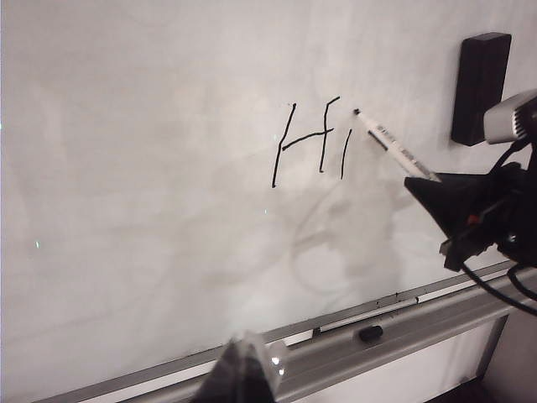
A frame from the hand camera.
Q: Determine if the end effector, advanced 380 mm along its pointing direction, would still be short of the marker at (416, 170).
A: no
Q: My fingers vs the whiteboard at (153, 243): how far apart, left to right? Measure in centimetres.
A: left: 10.3 cm
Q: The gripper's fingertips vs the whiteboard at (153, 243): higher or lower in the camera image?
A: lower
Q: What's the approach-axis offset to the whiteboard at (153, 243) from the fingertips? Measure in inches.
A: 5.7 in
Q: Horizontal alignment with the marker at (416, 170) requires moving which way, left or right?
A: right
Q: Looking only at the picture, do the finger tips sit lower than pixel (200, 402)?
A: no
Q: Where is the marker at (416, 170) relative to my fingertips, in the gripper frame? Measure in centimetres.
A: right: 14.6 cm, then up: 3.9 cm, then forward: 18.7 cm
